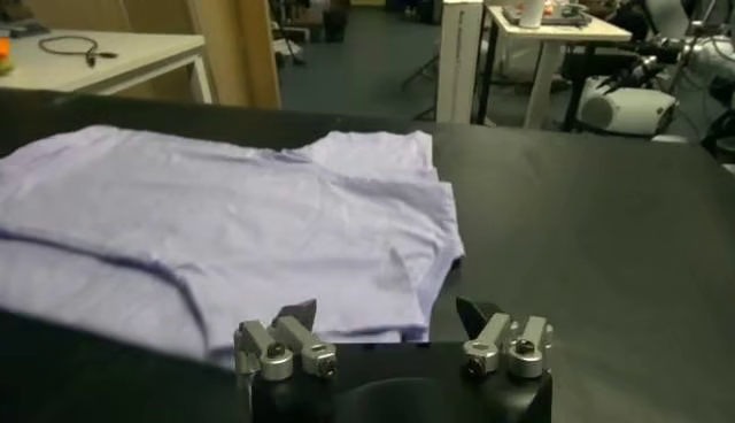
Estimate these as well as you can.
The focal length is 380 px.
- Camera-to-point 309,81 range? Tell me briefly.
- The distance between the lens and point 309,81 is 3.487 m.
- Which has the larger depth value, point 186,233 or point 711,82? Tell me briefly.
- From the camera's viewpoint, the farther of point 186,233 and point 711,82 is point 711,82.
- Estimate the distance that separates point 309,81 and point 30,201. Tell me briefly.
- The 3D distance between point 309,81 and point 30,201 comes to 3.314 m.
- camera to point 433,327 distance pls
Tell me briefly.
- In this image, the depth of point 433,327 is roughly 0.284 m.
